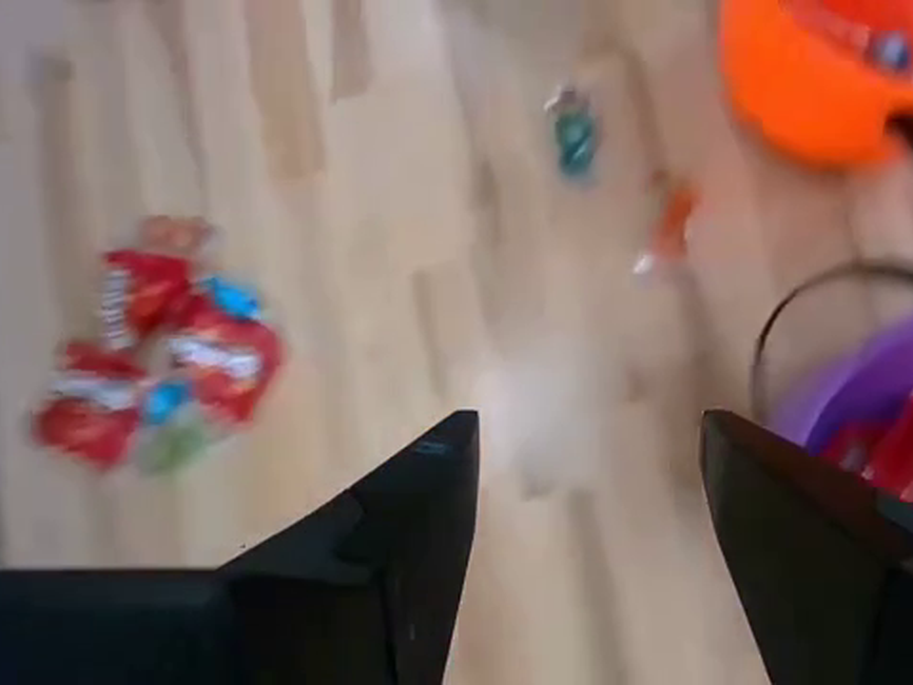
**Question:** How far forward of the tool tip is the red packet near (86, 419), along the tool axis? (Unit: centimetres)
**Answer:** 26.1

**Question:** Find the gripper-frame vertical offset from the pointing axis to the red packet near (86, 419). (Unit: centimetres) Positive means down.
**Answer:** 13.6

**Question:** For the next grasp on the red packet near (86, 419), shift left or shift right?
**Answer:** left

